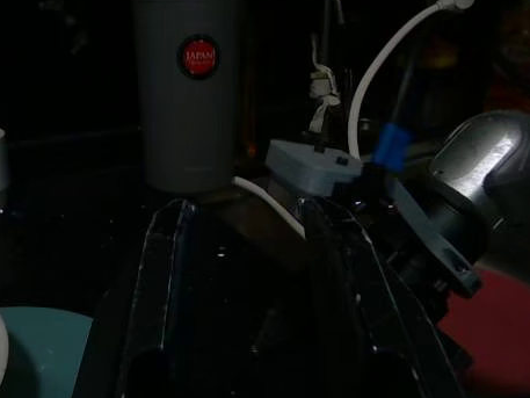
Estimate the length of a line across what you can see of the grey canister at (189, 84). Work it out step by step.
Physical size ≈ 11.3 cm
Edge pixels: (138, 84), (237, 84)
Size in the image = 237 - 138 = 99 px
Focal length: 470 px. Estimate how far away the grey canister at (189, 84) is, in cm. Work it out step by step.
Depth = focal length × physical size / size in the image = 470 × 11.3 / 99 = 53.6 cm
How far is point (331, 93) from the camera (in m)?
0.692
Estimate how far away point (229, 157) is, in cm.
57.5
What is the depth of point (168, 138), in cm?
54.2
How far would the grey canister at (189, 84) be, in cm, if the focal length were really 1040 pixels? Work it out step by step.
Depth = focal length × physical size / size in the image = 1040 × 11.3 / 99 = 118.7 cm
